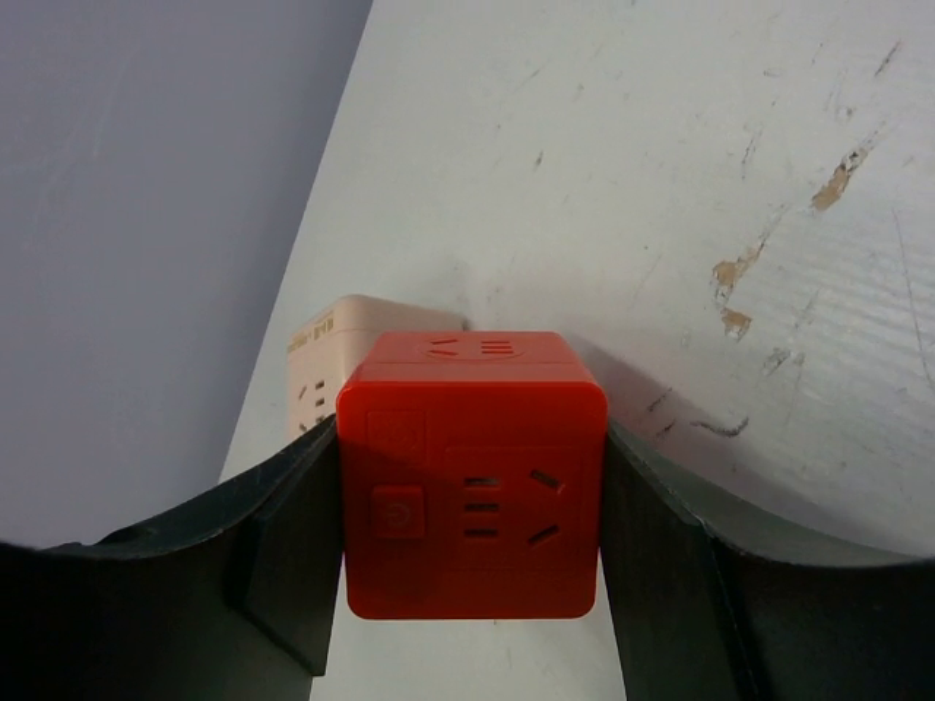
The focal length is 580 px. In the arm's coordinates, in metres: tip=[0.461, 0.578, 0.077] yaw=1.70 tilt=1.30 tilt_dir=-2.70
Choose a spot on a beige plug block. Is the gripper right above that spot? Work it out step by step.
Beige plug block: pixel (329, 343)
Where the gripper would land: (473, 428)
Gap right in the picture ≈ -0.066 m
Gap up in the picture ≈ 0.037 m
Picture right, in the arm's axes = (cos(yaw), sin(yaw)) = (cos(1.70), sin(1.70)) = (-0.129, 0.992)
Picture up, in the arm's axes = (-sin(yaw), cos(yaw)) = (-0.992, -0.129)
Move = gap right * picture right + gap up * picture up = -0.066 * (-0.129, 0.992) + 0.037 * (-0.992, -0.129) = (-0.028, -0.070) m
Goal = tip + move = (0.461, 0.578) + (-0.028, -0.070) = (0.433, 0.508) m
Length of the move = sqrt((-0.028)^2 + (-0.070)^2) = 0.075 m
Lined up (within 0.02 m)? 0.075 >= 0.02, so no
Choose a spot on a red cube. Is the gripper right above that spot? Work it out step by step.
Red cube: pixel (471, 482)
Where the gripper would land: (473, 428)
Gap right in the picture ≈ 0.015 m
Gap up in the picture ≈ -0.015 m
Picture right, in the arm's axes = (cos(yaw), sin(yaw)) = (cos(1.70), sin(1.70)) = (-0.129, 0.992)
Picture up, in the arm's axes = (-sin(yaw), cos(yaw)) = (-0.992, -0.129)
Move = gap right * picture right + gap up * picture up = 0.015 * (-0.129, 0.992) + (-0.015) * (-0.992, -0.129) = (0.013, 0.017) m
Goal = tip + move = (0.461, 0.578) + (0.013, 0.017) = (0.474, 0.595) m
Length of the move = sqrt(0.013^2 + 0.017^2) = 0.021 m
Lined up (within 0.02 m)? 0.021 >= 0.02, so no
